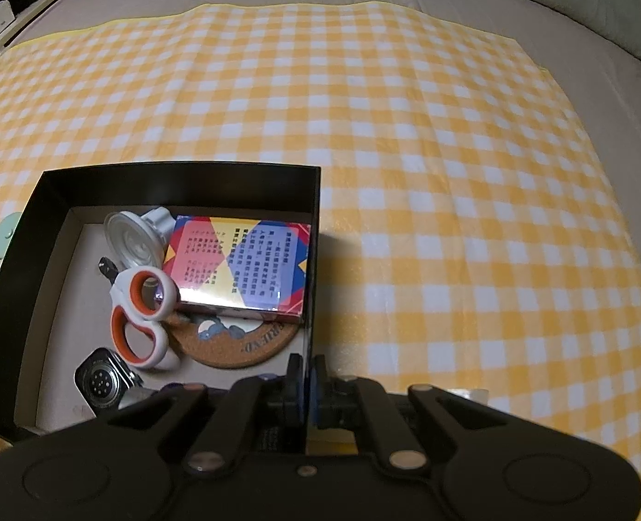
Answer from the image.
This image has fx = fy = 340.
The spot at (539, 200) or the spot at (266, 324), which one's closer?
The spot at (266, 324).
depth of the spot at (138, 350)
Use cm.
20 centimeters.
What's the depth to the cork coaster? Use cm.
20 centimeters.
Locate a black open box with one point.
(173, 178)
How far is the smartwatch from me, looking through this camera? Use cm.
17 centimeters.
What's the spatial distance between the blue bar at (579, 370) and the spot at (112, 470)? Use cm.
Not in this picture.
